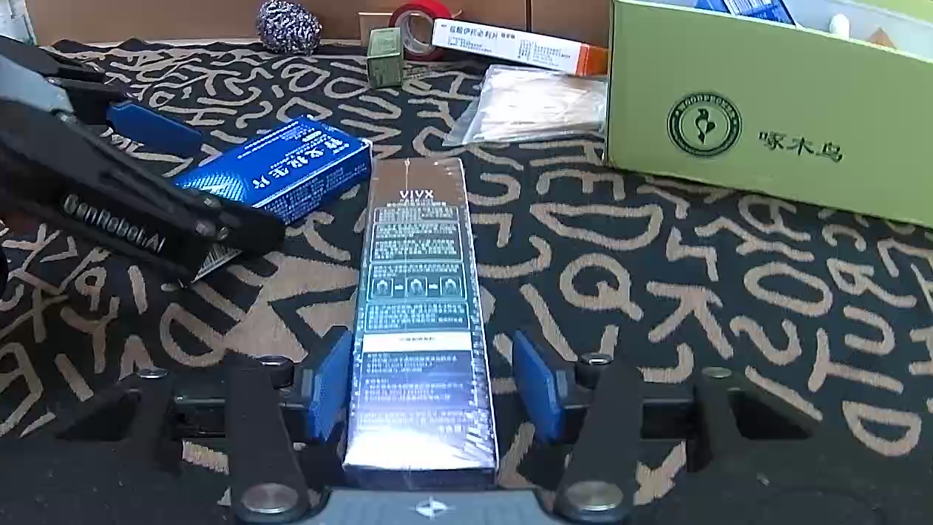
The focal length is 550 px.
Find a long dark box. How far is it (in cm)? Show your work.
Position in the image: (420, 296)
Edges: (355, 316), (482, 319)
Span in the image = sqrt((482 - 355)^2 + (319 - 316)^2) = 127 px
True span ≈ 3.3 cm
Depth = focal length * true span / span in the image = 550 * 3.3 / 127 = 14.3 cm
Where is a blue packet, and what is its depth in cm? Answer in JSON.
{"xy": [745, 0], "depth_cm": 27.5}
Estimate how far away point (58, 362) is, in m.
0.180
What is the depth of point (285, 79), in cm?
38.7
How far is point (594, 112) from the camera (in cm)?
30.1
